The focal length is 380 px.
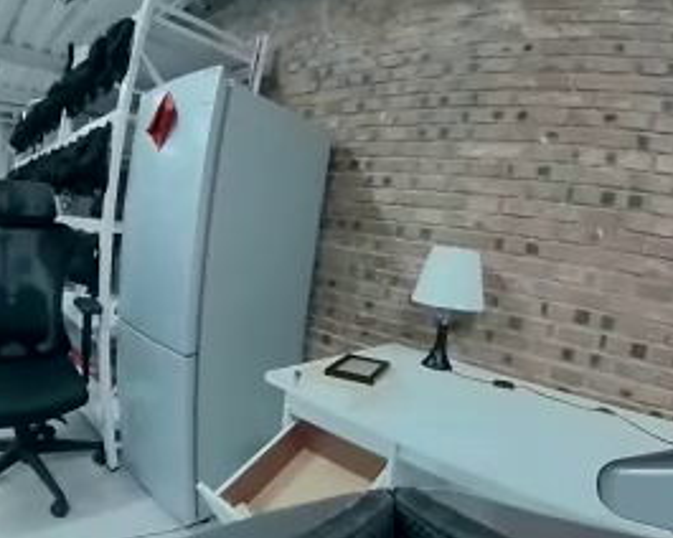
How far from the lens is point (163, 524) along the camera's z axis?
117.6 centimetres

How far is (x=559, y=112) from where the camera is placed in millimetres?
1034

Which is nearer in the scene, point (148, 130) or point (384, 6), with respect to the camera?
point (148, 130)

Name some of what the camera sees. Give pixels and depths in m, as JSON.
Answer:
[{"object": "drawer", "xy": [303, 468], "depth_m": 0.902}]

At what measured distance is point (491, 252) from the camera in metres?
1.159

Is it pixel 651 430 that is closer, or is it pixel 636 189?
pixel 651 430

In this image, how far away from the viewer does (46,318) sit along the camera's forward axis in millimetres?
1447

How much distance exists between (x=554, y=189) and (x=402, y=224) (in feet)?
1.743

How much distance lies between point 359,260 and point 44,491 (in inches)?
60.82

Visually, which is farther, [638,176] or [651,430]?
[638,176]

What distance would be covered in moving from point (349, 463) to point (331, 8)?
6.024ft

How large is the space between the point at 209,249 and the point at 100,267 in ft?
1.874

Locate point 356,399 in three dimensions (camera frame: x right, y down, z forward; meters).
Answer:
(0.039, 0.267, 0.753)

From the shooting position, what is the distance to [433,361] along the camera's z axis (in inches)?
43.64

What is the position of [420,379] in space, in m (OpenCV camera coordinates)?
(0.225, 0.300, 0.993)

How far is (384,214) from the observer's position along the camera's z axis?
1.409m

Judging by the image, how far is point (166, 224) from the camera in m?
1.172

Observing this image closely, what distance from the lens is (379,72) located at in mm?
1446
